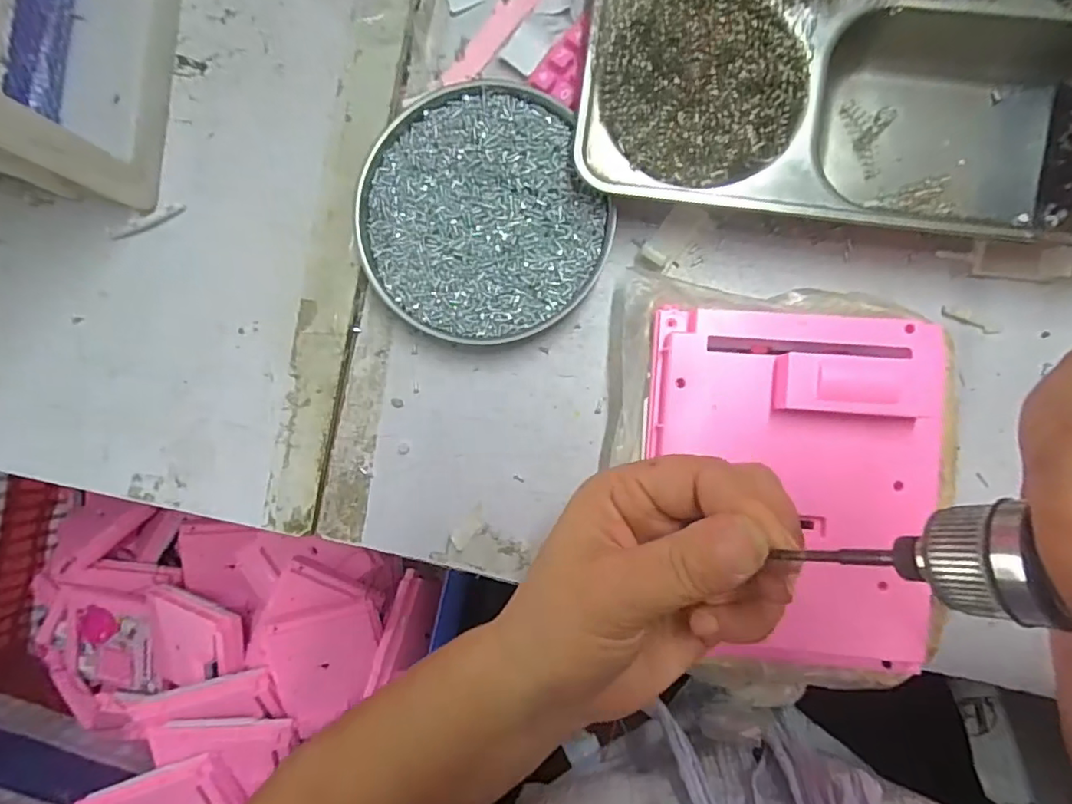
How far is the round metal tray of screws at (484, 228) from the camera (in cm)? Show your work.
Edge pixels: (484, 80), (484, 345)
Real size ≈ 14.2 cm
Size in pixels = 345 - 80 = 265 px
Focal length ≈ 580 px
Distance from the camera = focal length × real size / size in pixels = 580 × 14.2 / 265 = 31.1 cm
